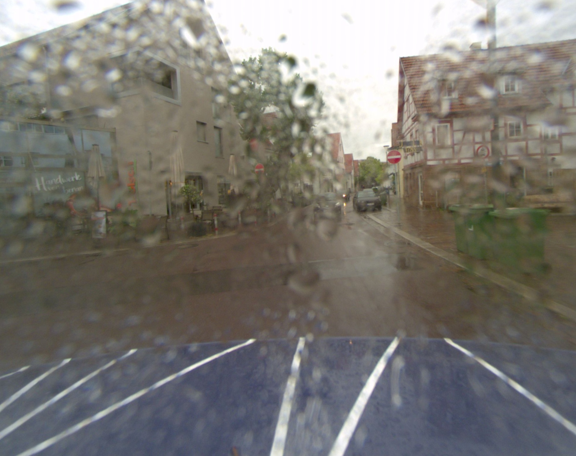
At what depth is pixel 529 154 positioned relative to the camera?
1467 cm

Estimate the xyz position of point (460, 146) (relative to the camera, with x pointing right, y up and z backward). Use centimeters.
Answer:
(994, 463, -1525)

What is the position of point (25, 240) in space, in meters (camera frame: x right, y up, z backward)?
(-11.65, -0.48, -13.42)

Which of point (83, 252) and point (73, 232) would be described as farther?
point (73, 232)

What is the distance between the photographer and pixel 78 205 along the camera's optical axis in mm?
15081

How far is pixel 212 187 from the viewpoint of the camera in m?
20.6

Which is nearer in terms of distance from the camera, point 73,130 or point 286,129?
point 73,130

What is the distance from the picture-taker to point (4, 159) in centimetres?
1281

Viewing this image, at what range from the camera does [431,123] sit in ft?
50.2

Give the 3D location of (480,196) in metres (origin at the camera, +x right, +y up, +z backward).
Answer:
(11.07, 1.82, -15.49)

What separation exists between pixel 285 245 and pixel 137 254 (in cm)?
477

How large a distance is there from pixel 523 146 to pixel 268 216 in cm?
1482

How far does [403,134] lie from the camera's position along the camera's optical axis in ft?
72.3

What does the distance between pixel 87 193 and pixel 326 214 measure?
12.9m

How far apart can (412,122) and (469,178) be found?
5748 millimetres

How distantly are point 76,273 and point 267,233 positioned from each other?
654 cm

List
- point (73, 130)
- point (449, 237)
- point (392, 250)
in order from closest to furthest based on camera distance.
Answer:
point (392, 250)
point (449, 237)
point (73, 130)

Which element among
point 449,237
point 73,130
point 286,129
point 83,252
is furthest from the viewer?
point 286,129

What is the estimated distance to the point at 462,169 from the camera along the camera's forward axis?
607 inches

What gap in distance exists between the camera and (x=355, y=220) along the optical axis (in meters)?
14.4

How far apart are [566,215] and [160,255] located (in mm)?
14250

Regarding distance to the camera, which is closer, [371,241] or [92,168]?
[371,241]

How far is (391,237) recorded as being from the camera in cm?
942
